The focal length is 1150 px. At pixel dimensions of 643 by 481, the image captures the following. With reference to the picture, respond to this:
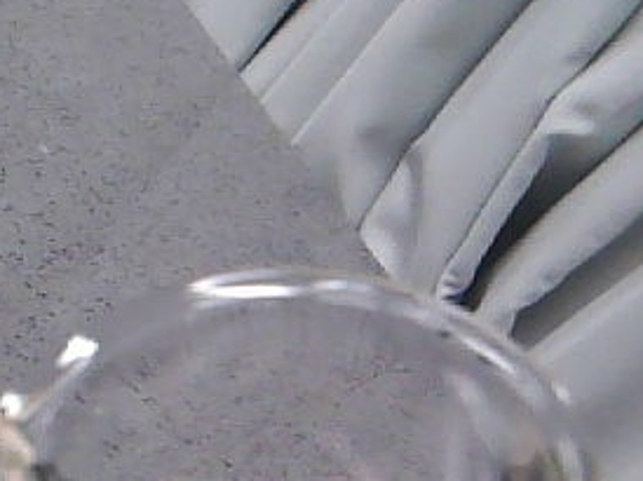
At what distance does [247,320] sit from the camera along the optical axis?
0.396 feet

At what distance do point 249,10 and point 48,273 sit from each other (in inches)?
10.86

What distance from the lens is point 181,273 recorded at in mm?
507

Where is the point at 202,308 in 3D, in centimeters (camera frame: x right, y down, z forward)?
(-1.2, 0.7, 11.9)

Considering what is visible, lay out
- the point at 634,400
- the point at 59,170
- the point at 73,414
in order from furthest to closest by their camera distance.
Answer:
the point at 634,400 → the point at 59,170 → the point at 73,414

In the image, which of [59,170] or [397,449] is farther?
[59,170]

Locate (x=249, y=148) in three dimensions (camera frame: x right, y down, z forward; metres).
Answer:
(-0.039, -0.050, 0.624)

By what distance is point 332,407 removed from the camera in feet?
0.41

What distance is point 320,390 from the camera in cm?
12.4

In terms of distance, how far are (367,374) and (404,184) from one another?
0.52 metres

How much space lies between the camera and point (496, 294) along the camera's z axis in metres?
0.60

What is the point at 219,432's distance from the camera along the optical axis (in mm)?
124

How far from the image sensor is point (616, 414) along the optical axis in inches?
23.30

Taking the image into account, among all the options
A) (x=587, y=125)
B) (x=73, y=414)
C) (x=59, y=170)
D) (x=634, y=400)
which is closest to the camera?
(x=73, y=414)

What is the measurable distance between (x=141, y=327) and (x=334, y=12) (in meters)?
0.54

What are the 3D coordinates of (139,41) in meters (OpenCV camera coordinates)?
(-0.098, -0.108, 0.619)

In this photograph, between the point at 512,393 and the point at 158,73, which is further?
the point at 158,73

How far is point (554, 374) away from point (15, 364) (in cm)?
29.5

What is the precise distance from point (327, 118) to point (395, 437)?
0.53m

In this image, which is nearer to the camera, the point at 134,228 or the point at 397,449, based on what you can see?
the point at 397,449

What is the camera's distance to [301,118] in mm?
656

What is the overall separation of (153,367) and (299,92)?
547mm

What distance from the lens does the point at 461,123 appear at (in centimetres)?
60.3
